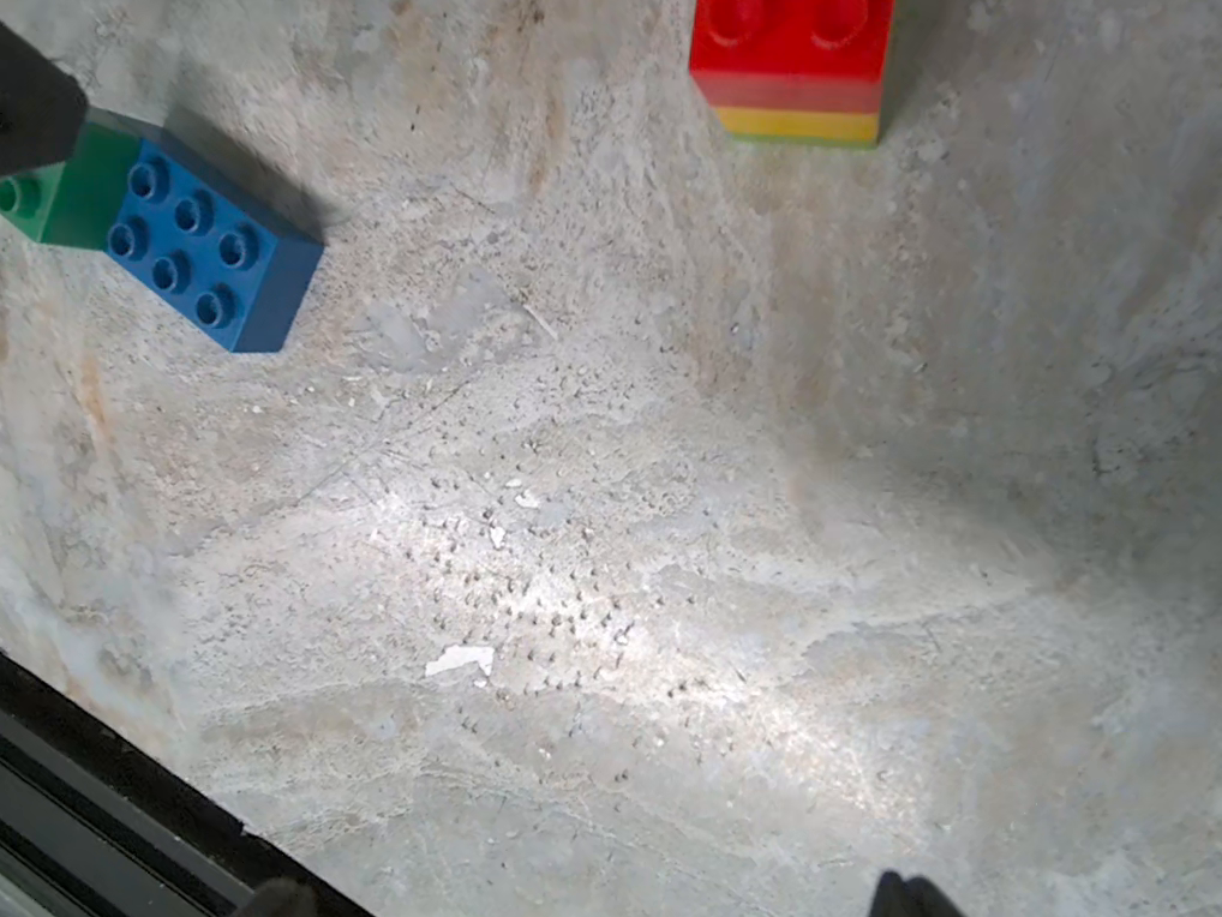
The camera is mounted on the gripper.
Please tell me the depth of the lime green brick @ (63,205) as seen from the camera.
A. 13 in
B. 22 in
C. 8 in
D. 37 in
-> C.
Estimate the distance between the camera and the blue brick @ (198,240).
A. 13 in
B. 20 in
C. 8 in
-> C.
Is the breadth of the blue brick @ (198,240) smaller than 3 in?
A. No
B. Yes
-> B.
